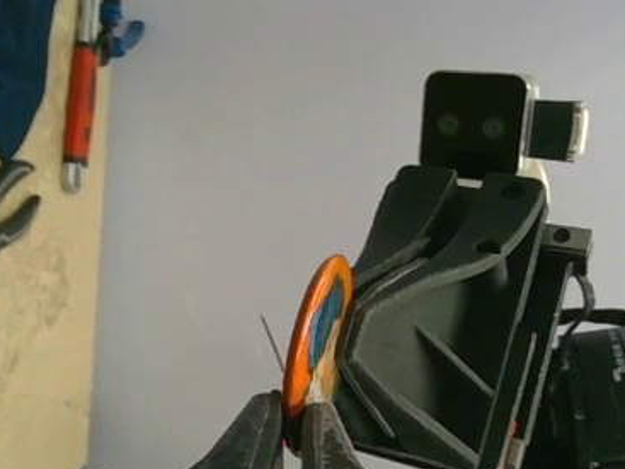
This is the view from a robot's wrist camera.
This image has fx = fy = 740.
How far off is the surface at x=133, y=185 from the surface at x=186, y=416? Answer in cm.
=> 26.6
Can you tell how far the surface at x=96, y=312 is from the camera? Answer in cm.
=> 78.0
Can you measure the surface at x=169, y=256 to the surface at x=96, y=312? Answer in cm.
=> 10.0
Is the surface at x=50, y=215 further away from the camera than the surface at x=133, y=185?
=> Nope
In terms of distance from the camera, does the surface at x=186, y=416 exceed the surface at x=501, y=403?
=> Yep
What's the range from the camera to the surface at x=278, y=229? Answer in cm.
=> 80.9
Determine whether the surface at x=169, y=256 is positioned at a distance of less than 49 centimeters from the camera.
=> Nope
